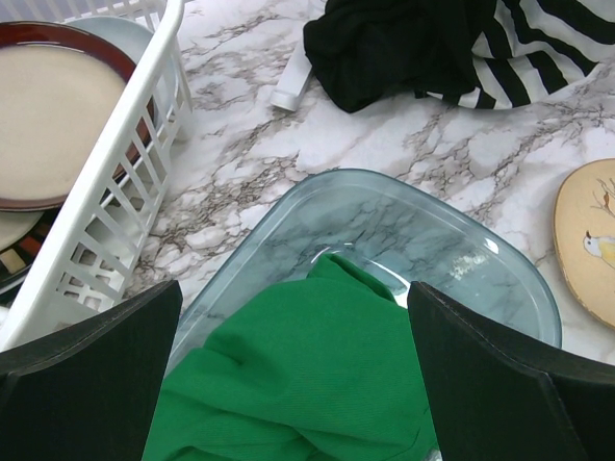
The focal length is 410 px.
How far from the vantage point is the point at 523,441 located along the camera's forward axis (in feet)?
0.229

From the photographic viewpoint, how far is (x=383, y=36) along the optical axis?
16.42 inches

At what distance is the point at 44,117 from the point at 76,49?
8.2 cm

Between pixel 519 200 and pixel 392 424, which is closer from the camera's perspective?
pixel 392 424

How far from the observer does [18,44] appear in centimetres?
39.2

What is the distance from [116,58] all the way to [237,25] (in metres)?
0.194

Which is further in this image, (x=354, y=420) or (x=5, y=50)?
(x=5, y=50)

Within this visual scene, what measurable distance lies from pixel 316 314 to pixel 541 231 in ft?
0.909

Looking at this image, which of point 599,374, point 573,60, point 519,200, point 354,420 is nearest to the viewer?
point 599,374

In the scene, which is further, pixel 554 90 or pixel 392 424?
pixel 554 90

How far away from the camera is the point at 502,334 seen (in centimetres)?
9.3

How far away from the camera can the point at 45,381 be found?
0.075m

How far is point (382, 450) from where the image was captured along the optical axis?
25.2cm

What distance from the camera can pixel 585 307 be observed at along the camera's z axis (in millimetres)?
366

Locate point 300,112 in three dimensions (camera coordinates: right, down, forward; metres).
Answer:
(-0.009, -0.138, 0.481)

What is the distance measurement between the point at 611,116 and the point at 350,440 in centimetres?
49.0

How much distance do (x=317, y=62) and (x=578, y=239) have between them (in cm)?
33.3

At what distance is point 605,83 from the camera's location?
504 mm

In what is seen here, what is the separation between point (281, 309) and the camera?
11.68 inches

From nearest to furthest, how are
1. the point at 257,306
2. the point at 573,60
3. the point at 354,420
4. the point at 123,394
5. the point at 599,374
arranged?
1. the point at 599,374
2. the point at 123,394
3. the point at 354,420
4. the point at 257,306
5. the point at 573,60

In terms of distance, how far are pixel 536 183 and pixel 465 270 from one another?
15.7 centimetres

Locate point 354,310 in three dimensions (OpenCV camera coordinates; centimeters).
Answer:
(3.5, 6.0, 30.1)

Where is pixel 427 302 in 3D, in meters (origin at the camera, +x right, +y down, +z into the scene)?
(0.038, 0.023, 0.128)
